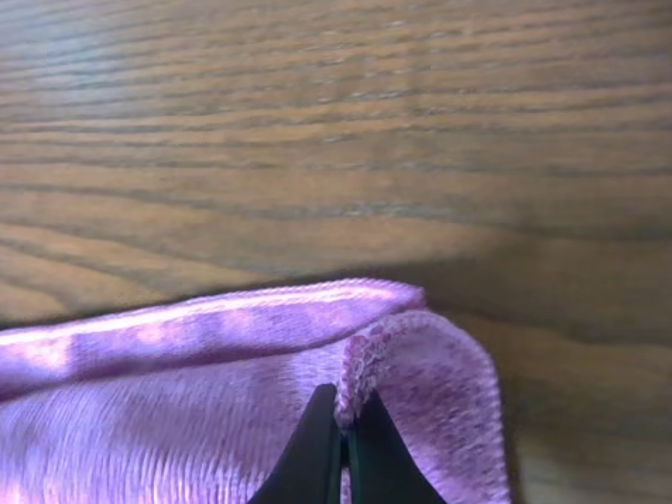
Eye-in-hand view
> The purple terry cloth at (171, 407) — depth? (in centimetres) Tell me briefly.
Estimated at 13.3 cm.
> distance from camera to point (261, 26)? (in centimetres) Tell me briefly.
Maybe 16.3 cm.
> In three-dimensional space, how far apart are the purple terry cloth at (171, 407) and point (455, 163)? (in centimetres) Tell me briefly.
It's about 10.8 cm.
